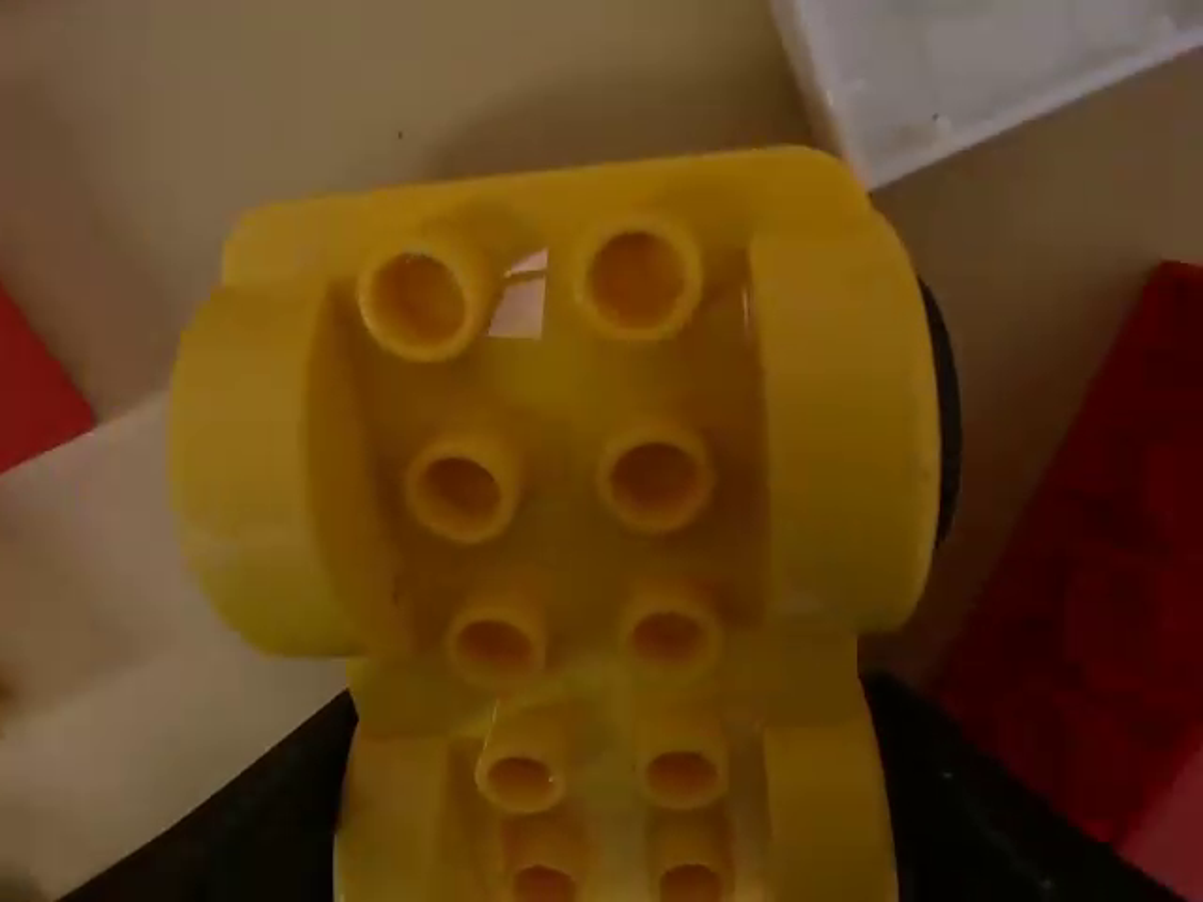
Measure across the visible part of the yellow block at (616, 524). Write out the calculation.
True size ≈ 5.6 cm
Opposite edges: (183, 524), (937, 524)
Size in the image = 937 - 183 = 754 px
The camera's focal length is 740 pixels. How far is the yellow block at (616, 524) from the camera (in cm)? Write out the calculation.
Distance from the camera = focal length × true size / size in the image = 740 × 5.6 / 754 = 5.5 cm
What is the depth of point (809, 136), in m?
0.07
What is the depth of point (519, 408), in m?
0.06
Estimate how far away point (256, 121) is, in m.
0.07
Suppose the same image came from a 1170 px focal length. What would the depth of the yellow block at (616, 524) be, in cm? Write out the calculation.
Distance from the camera = focal length × true size / size in the image = 1170 × 5.6 / 754 = 8.7 cm
